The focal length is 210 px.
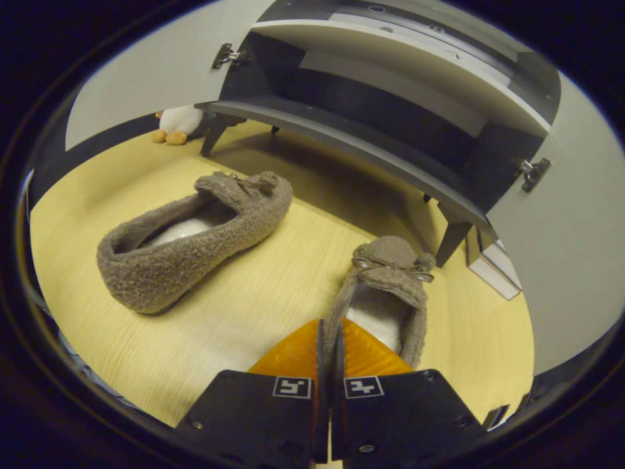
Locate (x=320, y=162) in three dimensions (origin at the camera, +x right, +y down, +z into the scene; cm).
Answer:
(1.6, -17.8, 43.0)

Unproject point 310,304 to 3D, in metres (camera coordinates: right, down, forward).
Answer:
(-0.002, 0.078, 0.194)

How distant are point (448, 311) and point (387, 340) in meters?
0.161

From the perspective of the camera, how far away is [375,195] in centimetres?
39.6

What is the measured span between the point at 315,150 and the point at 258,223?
0.364m

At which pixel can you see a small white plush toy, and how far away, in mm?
(176,122), 297 mm

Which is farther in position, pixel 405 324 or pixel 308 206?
pixel 308 206

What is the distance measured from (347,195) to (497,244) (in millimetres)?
310

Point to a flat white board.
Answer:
(495, 267)

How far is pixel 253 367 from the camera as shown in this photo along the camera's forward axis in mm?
83

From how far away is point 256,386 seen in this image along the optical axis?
0.062 m

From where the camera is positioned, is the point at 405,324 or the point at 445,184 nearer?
the point at 405,324

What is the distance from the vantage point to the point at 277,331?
6.46 inches

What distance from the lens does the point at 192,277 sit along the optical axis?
0.143 meters

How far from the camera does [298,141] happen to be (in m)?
0.490

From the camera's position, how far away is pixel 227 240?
16.7 cm

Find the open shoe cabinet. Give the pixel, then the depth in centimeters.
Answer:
[359, 143], 23.9 centimeters

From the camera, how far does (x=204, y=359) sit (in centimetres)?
12.5

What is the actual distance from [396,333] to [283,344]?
0.102 m

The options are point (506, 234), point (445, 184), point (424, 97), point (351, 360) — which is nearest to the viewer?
point (351, 360)
